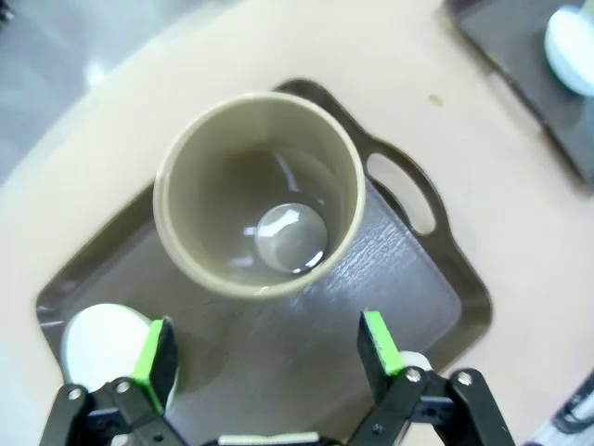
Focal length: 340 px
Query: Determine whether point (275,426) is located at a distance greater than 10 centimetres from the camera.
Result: Yes.
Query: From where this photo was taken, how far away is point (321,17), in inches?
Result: Approximately 12.9 inches.
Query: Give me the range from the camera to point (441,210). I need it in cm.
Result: Approximately 25.8 centimetres.
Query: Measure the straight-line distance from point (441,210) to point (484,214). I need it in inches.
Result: Approximately 2.6 inches.
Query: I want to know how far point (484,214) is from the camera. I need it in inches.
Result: Approximately 11.2 inches.
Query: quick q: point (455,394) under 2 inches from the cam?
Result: No.
